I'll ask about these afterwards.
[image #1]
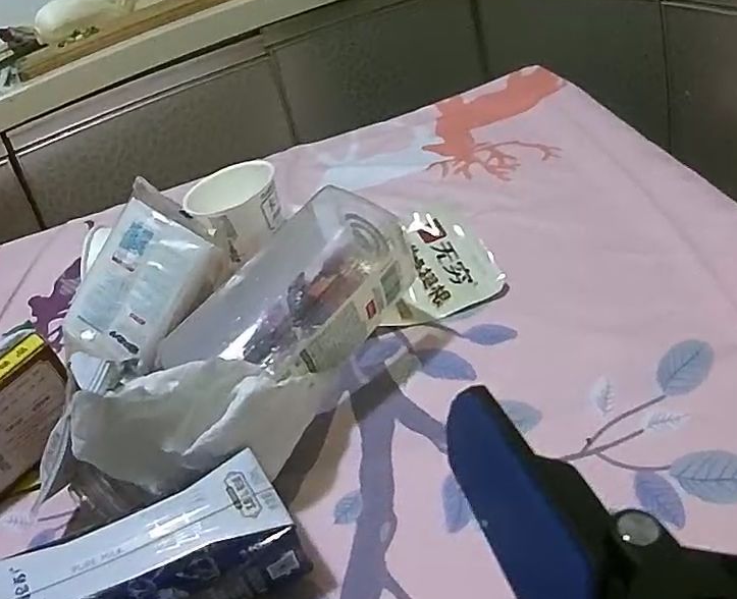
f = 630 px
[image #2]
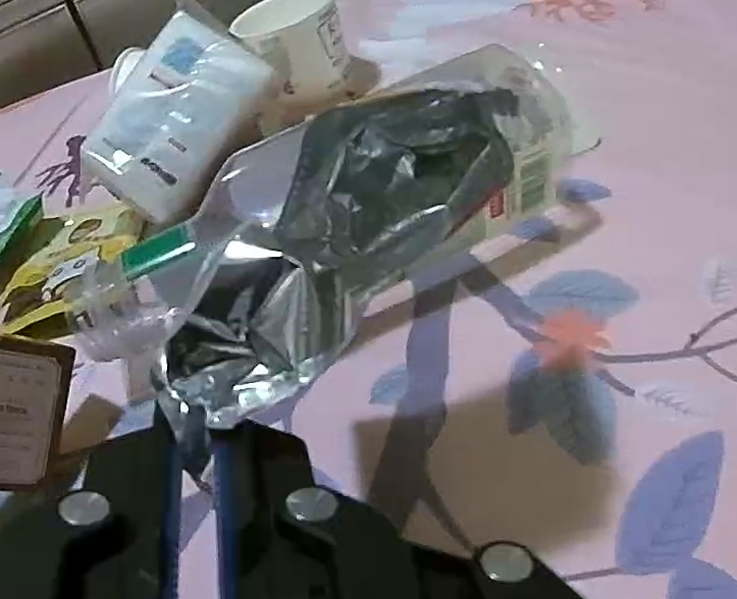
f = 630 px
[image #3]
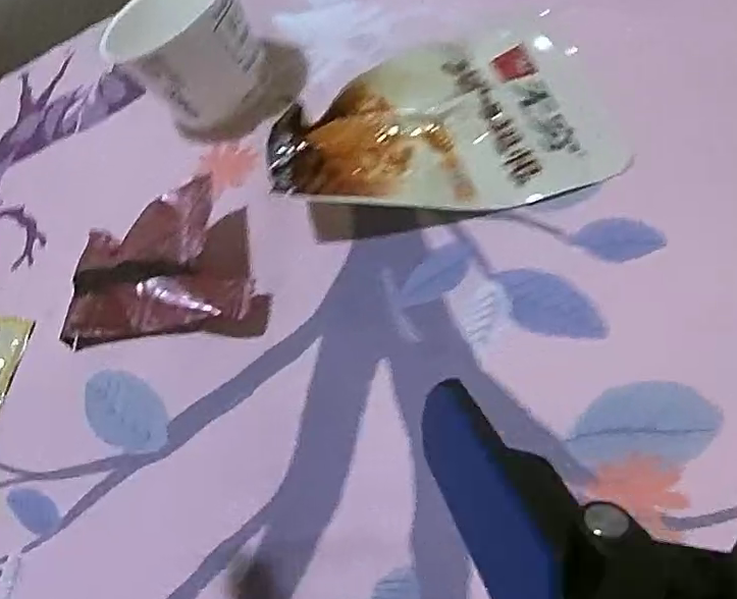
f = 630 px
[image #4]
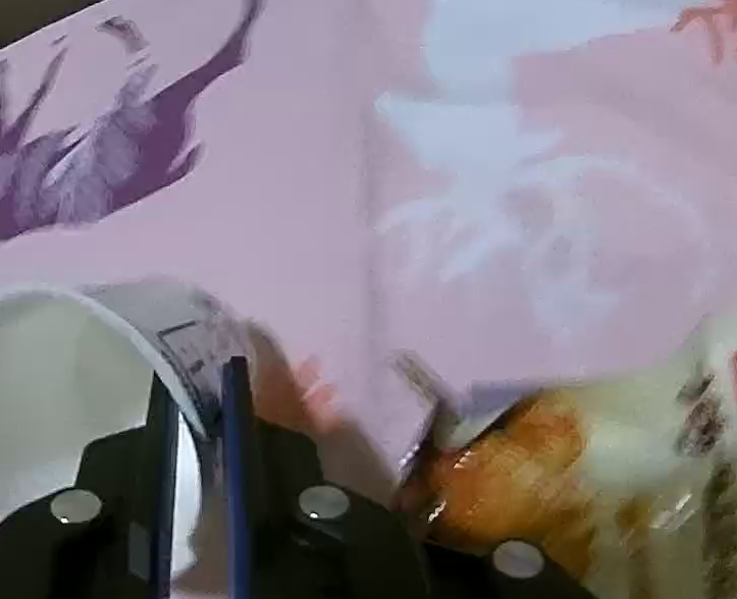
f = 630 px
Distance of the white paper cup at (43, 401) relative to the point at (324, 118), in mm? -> 134 mm.
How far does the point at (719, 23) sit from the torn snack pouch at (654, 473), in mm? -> 156 mm.
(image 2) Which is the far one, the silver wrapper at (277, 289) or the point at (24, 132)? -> The point at (24, 132).
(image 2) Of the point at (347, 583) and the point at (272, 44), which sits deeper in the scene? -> The point at (272, 44).
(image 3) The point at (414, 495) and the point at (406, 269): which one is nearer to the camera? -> The point at (414, 495).
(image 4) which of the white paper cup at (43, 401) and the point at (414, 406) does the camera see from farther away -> The point at (414, 406).
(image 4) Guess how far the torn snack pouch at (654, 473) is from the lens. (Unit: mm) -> 131 mm.
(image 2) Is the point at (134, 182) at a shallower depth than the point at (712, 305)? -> No.
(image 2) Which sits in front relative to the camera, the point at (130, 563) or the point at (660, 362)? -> The point at (130, 563).
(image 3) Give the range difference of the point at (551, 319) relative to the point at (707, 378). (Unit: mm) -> 24 mm.
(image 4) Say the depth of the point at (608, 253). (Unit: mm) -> 168 mm.
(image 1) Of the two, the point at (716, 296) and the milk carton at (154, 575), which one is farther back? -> The point at (716, 296).
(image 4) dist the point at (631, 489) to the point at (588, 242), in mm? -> 70 mm.
